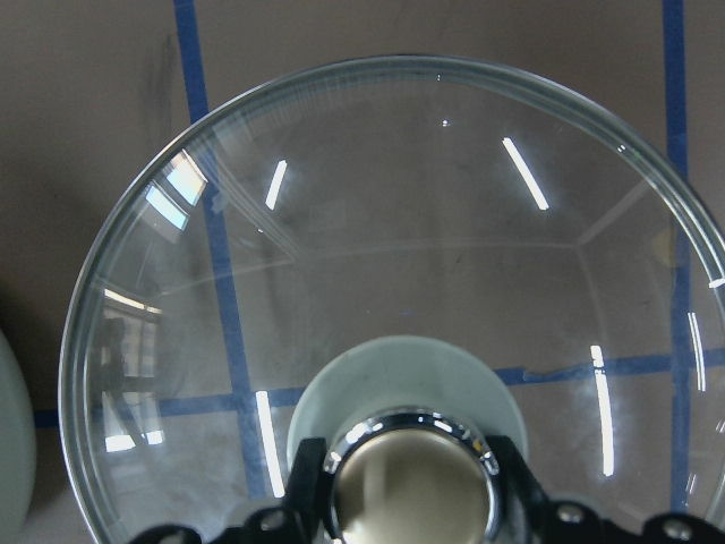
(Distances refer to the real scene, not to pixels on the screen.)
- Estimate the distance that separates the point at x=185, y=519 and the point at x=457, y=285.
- 178 mm
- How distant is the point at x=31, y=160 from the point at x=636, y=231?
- 317 mm
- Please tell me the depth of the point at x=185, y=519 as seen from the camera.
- 252 mm
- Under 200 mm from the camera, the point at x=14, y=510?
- Nope
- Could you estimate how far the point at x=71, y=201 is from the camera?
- 274 mm
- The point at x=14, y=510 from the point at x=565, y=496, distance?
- 298 mm
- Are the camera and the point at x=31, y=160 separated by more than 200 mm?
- Yep
